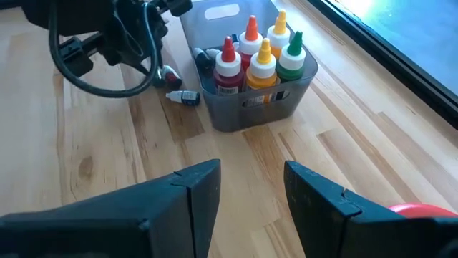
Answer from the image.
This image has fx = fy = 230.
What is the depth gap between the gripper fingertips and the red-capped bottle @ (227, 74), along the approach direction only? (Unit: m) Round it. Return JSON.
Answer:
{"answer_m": 0.15}
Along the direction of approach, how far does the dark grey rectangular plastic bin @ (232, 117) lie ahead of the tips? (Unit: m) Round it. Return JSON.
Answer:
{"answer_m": 0.17}
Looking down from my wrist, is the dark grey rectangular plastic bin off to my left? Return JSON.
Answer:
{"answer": true}
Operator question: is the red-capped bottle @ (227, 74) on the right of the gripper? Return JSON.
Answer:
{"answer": false}
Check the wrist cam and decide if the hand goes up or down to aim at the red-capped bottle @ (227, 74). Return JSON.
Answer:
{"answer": "up"}
